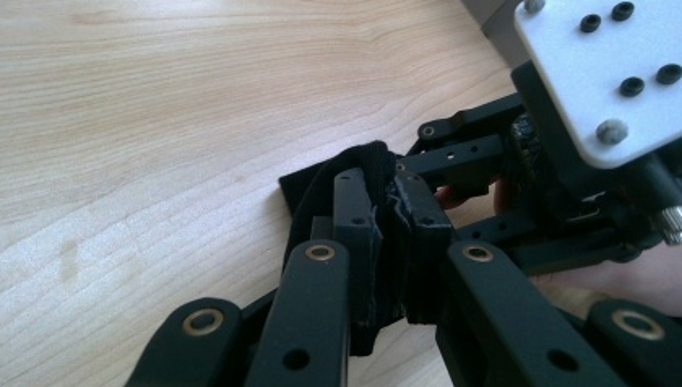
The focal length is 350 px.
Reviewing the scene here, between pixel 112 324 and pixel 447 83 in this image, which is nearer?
pixel 112 324

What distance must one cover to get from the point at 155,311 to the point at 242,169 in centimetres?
7.6

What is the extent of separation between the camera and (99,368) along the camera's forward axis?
0.135 metres

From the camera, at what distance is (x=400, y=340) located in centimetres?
18.5

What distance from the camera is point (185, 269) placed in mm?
158

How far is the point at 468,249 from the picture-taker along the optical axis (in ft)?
0.252

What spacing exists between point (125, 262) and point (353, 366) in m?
0.114

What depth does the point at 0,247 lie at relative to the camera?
136 mm

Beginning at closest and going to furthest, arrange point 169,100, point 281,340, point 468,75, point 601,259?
point 281,340
point 601,259
point 169,100
point 468,75

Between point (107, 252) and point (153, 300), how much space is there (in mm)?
28

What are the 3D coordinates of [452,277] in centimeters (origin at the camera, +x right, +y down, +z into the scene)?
(2.3, 1.7, 7.3)

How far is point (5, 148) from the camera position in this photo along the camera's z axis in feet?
0.483

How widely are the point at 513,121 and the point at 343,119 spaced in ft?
0.332

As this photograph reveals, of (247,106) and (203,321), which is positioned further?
(247,106)

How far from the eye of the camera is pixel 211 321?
6.2 cm

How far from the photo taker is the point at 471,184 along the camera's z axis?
178mm

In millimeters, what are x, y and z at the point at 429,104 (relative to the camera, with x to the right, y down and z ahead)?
(63, -63, 250)

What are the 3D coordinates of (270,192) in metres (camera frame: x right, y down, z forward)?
(-0.037, 0.000, 0.185)

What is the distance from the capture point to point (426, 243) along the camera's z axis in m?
0.080

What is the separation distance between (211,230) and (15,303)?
7.5 centimetres

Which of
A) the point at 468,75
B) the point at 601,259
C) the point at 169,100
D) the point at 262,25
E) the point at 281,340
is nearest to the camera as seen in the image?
the point at 281,340

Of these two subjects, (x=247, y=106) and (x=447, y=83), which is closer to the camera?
(x=247, y=106)

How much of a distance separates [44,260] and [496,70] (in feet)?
1.043
